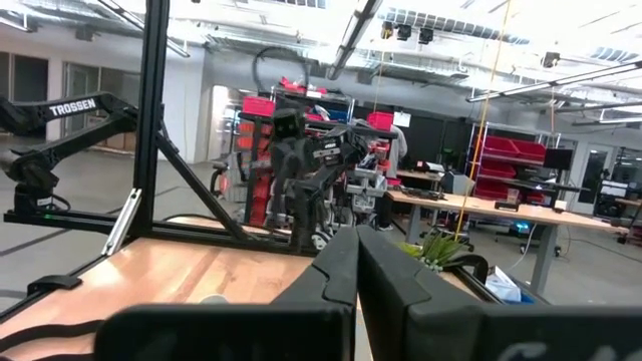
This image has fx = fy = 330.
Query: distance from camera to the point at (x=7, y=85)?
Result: ~456.9 cm
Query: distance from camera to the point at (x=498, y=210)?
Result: ~231.9 cm
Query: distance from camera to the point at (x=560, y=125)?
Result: ~480.5 cm
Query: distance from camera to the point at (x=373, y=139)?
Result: ~221.2 cm
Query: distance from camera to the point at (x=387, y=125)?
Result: ~229.2 cm
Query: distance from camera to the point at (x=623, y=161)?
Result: ~467.9 cm
